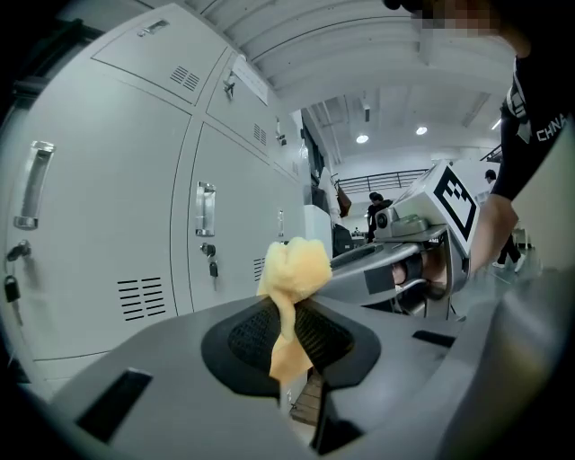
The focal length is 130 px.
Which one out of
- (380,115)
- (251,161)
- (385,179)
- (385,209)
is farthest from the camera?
(385,179)

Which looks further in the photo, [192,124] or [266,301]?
[192,124]

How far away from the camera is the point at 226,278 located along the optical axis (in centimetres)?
28.0

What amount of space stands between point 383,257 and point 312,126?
4650 mm

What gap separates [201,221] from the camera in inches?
9.38

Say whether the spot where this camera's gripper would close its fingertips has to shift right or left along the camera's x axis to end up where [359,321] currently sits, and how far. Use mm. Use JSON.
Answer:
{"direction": "right", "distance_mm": 32}

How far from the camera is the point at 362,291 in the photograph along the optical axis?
0.088 metres

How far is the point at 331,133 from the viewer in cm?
395.5

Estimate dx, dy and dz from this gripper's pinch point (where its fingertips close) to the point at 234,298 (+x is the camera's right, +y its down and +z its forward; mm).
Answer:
(-131, 117, 183)

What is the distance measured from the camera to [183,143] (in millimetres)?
199

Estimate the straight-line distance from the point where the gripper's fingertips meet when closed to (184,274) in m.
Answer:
0.209

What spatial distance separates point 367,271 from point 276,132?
2.089ft

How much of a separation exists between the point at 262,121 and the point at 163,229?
0.500 metres

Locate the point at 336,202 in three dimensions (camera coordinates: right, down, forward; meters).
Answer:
(0.565, -0.288, 1.471)

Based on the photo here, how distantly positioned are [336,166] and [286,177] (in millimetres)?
5888

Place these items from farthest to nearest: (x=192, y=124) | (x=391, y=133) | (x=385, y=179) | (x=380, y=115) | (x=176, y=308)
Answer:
(x=385, y=179) → (x=391, y=133) → (x=380, y=115) → (x=192, y=124) → (x=176, y=308)

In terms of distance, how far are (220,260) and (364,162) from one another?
6429 millimetres

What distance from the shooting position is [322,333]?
0.075 metres

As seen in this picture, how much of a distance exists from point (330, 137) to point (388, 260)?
536.6 cm

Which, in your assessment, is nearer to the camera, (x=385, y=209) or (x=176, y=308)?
(x=385, y=209)

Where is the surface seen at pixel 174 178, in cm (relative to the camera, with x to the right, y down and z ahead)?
(-19.6, -8.7, 19.1)

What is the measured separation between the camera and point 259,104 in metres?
0.419

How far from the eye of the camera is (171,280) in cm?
17.7

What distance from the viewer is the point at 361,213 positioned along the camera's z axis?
17.490ft

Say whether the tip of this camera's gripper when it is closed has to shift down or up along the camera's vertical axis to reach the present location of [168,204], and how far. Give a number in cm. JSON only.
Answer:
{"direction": "up", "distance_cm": 9.3}

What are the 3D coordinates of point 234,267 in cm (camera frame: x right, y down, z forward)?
(-12.4, 9.3, 30.2)
